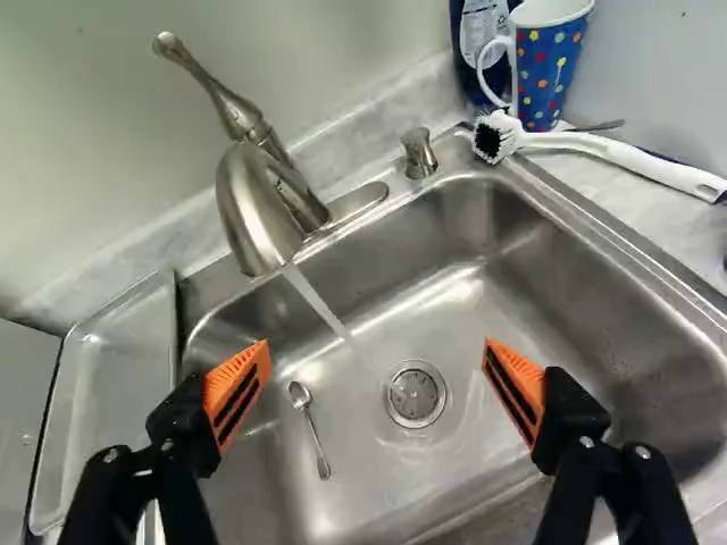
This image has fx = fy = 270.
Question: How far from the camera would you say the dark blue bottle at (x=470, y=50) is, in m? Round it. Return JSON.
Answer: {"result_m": 0.38}

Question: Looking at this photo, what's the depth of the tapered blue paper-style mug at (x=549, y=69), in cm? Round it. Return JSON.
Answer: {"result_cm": 32}

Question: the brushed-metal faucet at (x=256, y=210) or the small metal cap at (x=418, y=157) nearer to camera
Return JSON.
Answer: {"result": "brushed-metal faucet"}

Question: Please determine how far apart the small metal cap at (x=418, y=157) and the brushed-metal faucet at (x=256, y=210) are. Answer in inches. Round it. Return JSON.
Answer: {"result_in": 12}

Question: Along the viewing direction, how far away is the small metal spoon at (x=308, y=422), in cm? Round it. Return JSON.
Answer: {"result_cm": 50}

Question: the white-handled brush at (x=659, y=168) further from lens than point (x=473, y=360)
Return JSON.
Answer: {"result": false}

